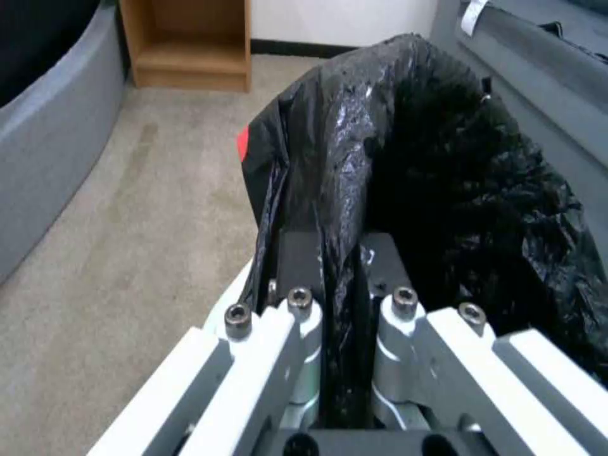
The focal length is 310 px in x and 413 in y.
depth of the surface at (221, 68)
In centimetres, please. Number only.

108.7

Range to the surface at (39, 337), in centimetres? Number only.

50.9

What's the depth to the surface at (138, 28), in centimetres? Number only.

105.3

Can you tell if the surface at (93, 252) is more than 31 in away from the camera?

Nope

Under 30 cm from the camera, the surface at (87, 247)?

Nope

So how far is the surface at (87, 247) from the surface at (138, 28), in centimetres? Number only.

69.7

